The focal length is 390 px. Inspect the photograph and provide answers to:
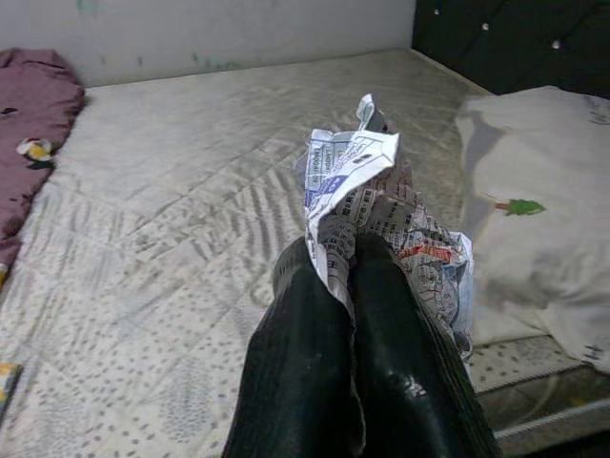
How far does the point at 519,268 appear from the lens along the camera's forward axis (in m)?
0.498

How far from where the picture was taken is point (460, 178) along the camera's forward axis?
0.817 meters

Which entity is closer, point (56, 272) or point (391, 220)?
point (391, 220)

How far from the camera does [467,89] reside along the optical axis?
1172 mm

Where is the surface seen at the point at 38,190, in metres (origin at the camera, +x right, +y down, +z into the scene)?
(-0.580, -0.080, 0.840)

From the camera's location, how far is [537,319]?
515 millimetres

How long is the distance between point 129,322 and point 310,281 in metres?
0.575

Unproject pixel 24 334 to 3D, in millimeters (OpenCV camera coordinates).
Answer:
(-405, 154, 558)

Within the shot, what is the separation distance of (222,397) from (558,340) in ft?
1.417

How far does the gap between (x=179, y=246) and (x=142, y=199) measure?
0.186m

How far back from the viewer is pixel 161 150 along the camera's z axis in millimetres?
953

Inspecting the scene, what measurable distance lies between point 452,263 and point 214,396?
430 millimetres

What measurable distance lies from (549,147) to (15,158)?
109.2 centimetres

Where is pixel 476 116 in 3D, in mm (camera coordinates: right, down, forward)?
(348, -225, 790)

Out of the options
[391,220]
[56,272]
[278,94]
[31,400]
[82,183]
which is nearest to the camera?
[391,220]

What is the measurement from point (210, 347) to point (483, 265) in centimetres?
38.4

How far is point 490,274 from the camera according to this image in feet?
1.686

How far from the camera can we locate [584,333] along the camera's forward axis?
19.25 inches

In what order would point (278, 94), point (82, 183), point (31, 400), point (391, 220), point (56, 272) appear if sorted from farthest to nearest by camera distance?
point (278, 94)
point (82, 183)
point (56, 272)
point (31, 400)
point (391, 220)

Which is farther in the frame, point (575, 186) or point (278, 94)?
point (278, 94)

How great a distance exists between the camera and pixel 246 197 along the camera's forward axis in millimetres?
793

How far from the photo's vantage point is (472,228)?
55.7 cm

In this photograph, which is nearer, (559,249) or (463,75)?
(559,249)
